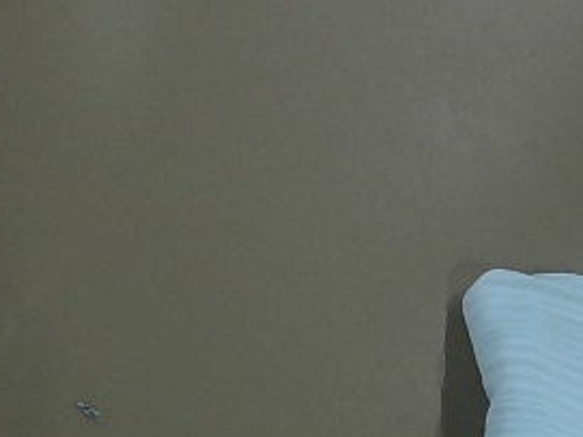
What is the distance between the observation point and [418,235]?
1.211 ft

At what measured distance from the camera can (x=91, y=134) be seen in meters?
0.35

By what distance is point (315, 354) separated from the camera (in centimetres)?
33.6

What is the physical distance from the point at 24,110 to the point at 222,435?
0.422 feet

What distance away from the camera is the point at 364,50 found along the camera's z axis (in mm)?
399

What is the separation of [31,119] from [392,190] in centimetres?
13.0

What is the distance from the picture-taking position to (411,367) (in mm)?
344

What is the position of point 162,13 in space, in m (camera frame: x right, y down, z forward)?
(-0.047, -0.074, 0.379)

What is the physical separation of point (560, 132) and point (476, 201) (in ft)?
0.18

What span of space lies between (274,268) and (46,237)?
76mm

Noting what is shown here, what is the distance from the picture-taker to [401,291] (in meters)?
0.36

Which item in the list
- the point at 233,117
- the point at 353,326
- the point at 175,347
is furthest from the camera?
the point at 233,117

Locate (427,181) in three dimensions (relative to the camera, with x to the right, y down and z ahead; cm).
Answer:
(5.1, -1.4, 38.1)

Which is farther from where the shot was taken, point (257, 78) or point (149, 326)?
point (257, 78)

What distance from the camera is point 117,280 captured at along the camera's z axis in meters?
0.33

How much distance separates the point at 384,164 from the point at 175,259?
0.09 metres

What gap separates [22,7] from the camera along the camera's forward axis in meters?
0.36

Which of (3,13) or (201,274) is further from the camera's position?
(3,13)

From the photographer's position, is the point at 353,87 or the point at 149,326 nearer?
the point at 149,326

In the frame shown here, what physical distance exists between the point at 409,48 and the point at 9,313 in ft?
0.62

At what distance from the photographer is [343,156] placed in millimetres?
375

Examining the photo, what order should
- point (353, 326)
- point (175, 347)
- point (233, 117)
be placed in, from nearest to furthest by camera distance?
point (175, 347) → point (353, 326) → point (233, 117)

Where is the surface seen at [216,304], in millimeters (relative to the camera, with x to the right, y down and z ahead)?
(-25, 29, 334)
